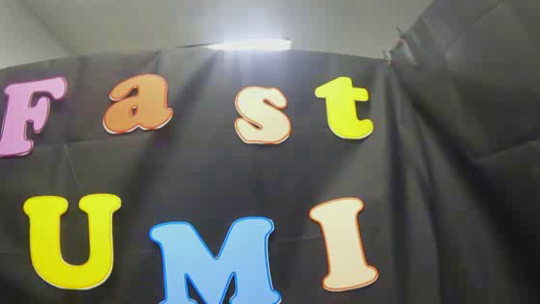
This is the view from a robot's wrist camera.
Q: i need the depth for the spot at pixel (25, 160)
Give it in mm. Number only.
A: 819
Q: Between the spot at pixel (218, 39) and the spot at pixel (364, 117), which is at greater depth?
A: spot at pixel (218, 39)
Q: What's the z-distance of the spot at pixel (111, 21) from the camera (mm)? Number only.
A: 2615
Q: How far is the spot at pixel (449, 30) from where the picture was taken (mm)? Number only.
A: 765
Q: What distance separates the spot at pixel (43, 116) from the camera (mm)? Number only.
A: 901
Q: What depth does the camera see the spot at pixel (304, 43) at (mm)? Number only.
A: 3264
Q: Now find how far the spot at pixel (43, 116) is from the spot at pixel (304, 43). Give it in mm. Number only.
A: 2877
